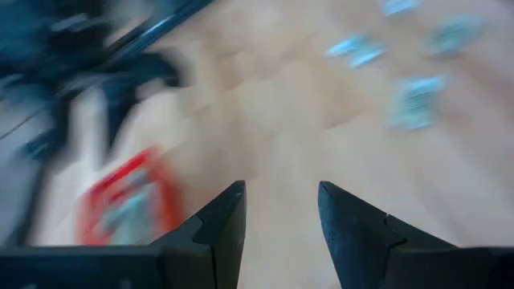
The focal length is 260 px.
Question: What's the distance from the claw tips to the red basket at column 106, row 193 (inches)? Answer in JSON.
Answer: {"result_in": 11.9}

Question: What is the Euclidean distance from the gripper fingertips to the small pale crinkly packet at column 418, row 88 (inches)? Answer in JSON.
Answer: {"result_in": 8.7}

